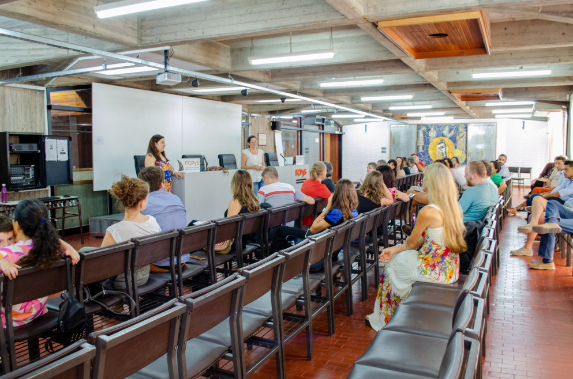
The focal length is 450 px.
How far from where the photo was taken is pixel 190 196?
7752 millimetres

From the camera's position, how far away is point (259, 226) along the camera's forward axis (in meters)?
4.46

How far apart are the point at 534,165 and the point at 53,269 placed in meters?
20.1

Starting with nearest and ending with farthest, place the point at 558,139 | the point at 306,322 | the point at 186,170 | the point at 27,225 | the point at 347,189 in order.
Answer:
the point at 27,225 < the point at 306,322 < the point at 347,189 < the point at 186,170 < the point at 558,139

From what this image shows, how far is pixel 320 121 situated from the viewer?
1837 cm

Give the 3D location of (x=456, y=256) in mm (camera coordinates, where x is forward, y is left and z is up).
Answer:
(3446, -1295, -510)

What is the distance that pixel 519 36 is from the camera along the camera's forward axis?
602 centimetres

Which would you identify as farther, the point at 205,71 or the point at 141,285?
the point at 205,71

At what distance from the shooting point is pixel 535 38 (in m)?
5.93

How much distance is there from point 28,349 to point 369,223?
2.99 metres

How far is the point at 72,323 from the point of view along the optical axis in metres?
2.33

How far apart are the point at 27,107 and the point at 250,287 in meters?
7.03

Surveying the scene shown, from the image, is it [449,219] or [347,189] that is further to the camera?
[347,189]

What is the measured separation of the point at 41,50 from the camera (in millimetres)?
6492

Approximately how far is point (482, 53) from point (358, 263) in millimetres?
3250

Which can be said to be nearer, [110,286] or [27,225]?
[27,225]

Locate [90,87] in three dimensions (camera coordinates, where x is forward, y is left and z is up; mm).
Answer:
(8493, 3700, 1929)

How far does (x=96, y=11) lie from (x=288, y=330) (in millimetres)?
3513

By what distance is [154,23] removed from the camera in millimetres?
5653

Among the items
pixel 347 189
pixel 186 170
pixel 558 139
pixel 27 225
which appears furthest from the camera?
pixel 558 139

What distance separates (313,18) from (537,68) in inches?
206

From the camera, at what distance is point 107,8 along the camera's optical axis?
14.1 feet

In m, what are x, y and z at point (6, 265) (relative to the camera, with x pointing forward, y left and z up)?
(2.20, 1.38, -0.37)
